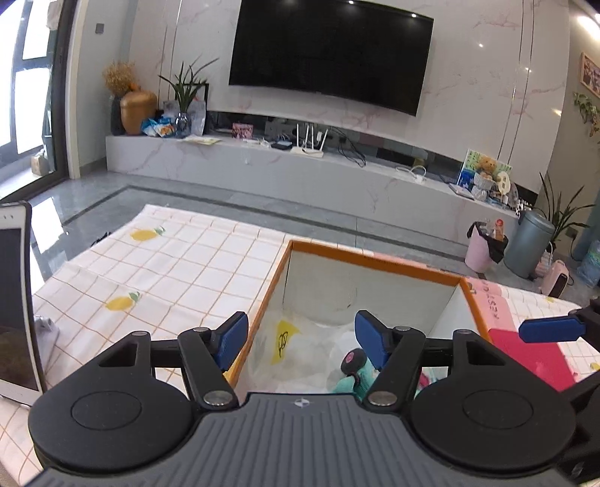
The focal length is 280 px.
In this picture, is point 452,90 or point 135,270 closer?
point 135,270

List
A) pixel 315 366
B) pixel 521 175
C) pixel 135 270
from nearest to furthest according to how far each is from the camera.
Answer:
1. pixel 315 366
2. pixel 135 270
3. pixel 521 175

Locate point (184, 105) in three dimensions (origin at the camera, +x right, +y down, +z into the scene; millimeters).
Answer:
(-791, -980, 1600)

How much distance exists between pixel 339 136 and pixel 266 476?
1827mm

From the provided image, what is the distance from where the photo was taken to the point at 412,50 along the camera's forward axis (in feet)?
3.988

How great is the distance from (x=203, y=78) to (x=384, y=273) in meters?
1.957

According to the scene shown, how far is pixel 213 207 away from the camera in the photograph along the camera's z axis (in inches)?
60.17

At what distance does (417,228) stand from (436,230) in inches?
4.97

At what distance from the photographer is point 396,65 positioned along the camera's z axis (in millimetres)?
1294

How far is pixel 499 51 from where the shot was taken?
1.101m

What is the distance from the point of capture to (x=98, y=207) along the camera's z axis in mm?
1372

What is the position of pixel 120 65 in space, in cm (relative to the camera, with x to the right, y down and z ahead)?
(-138.4, -141.3, 145.2)

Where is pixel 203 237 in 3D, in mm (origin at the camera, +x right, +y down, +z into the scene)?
(-175, -22, 484)

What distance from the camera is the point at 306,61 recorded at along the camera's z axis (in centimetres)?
139.0

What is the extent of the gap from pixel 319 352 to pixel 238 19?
6.235 feet

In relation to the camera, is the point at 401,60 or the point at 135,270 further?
the point at 401,60

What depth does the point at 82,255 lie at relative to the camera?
38.4 cm

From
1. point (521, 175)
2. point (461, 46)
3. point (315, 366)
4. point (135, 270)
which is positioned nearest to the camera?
point (315, 366)

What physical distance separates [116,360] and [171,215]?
52.2 centimetres

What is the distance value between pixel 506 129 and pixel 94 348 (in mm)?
2181

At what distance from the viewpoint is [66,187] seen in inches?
60.98

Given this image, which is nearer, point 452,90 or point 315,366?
point 315,366

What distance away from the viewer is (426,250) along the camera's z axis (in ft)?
4.777
